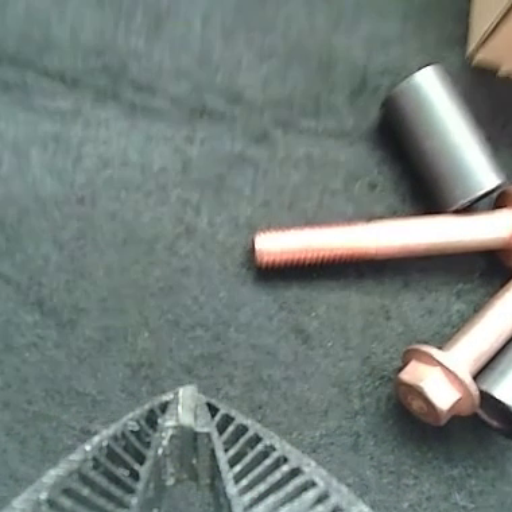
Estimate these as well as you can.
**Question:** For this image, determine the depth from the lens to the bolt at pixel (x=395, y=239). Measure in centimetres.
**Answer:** About 15.1 centimetres.

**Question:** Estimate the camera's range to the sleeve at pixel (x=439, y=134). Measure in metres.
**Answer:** About 0.153 metres.

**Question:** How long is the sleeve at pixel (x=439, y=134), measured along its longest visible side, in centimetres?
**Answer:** About 3.6 centimetres.

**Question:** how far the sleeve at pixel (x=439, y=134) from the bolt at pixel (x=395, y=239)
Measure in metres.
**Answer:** About 0.029 metres.

